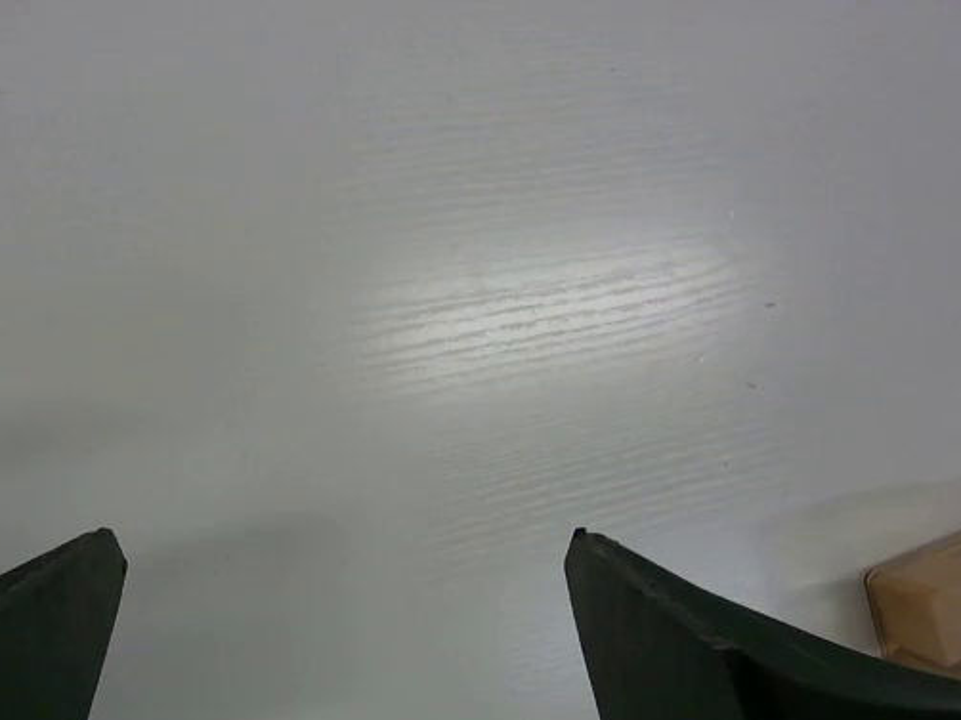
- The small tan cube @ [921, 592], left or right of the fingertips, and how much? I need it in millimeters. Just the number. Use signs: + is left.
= -225
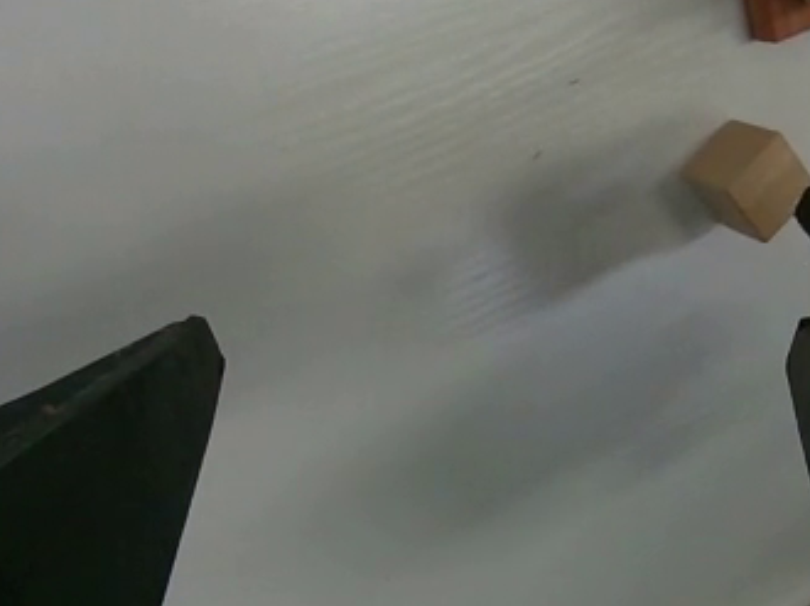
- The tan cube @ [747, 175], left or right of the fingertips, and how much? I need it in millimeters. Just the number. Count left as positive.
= -80
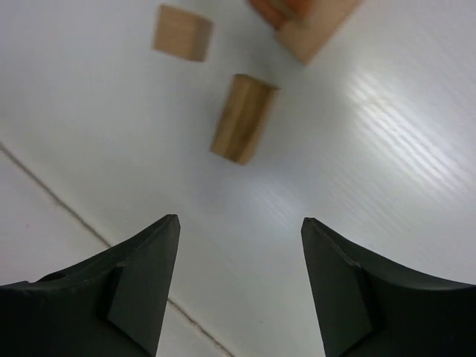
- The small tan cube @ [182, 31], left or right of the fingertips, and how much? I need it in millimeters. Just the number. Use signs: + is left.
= 37
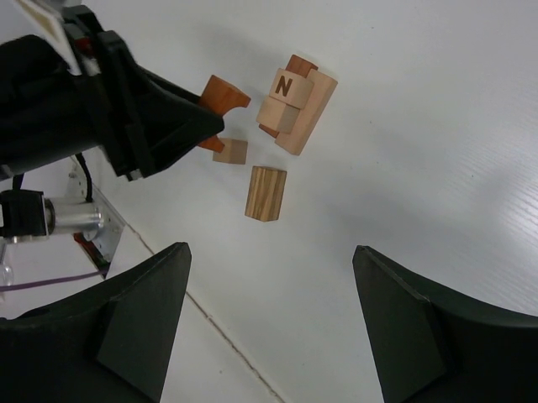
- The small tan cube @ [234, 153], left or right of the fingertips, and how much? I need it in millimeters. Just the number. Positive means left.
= 44
